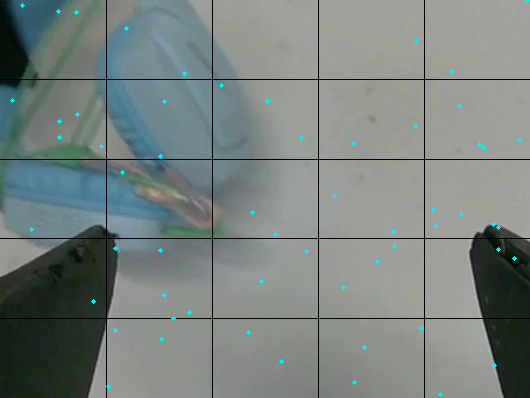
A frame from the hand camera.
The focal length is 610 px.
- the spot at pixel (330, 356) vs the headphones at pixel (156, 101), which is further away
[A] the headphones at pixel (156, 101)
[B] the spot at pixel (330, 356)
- [B] the spot at pixel (330, 356)
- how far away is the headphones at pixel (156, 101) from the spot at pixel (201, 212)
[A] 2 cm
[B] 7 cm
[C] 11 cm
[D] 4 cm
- [B] 7 cm
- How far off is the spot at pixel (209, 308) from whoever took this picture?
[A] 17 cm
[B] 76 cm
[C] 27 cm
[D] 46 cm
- [D] 46 cm
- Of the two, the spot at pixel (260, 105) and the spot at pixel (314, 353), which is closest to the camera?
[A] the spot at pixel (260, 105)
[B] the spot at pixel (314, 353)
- [B] the spot at pixel (314, 353)
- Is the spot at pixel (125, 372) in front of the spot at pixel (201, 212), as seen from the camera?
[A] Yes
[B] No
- [B] No
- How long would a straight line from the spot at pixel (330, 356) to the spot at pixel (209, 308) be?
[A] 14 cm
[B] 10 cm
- [B] 10 cm
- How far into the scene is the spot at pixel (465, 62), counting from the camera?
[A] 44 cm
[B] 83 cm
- [A] 44 cm
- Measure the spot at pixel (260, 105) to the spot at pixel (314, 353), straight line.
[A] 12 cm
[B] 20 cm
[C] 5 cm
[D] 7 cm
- [B] 20 cm
